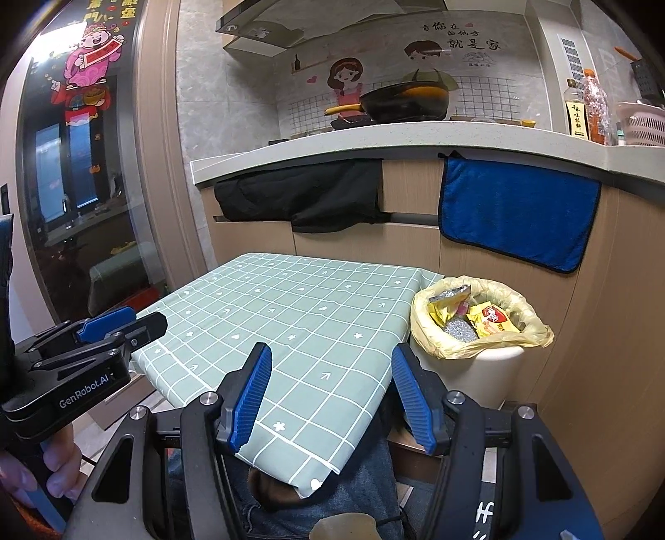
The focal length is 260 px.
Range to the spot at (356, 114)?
40 inches
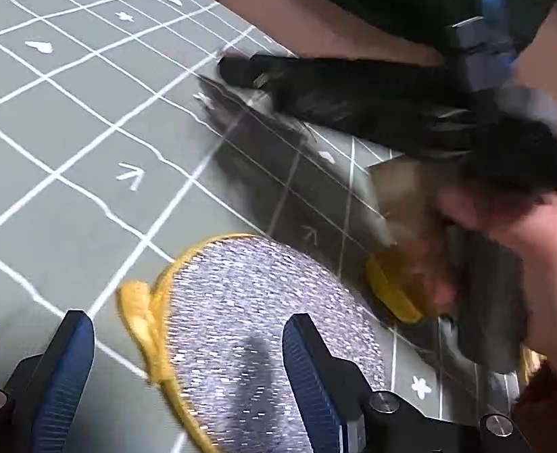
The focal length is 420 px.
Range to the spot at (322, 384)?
4 inches
